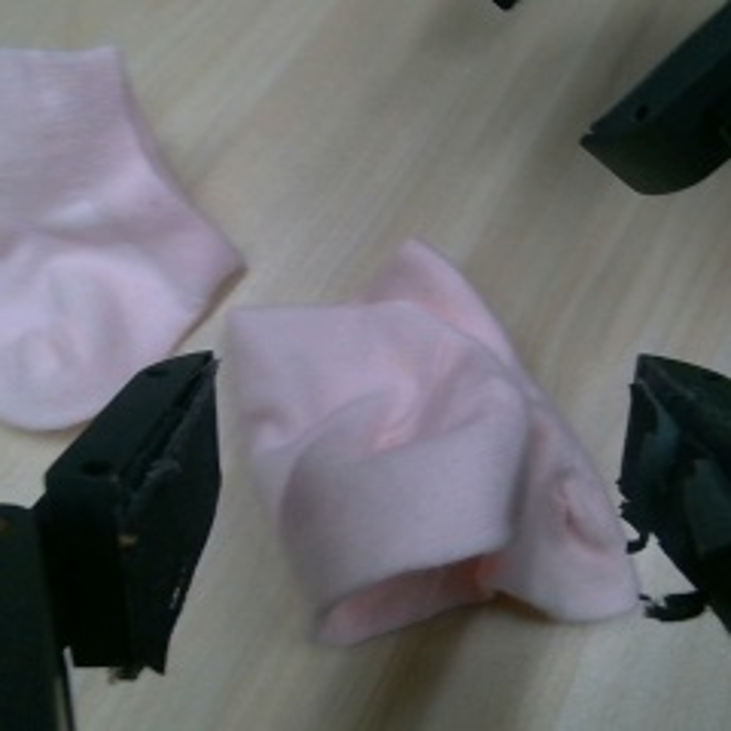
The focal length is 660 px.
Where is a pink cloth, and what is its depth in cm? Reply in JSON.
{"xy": [22, 251], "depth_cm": 17.0}
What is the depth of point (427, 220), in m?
0.185
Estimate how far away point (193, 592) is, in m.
0.147
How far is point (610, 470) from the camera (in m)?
0.157
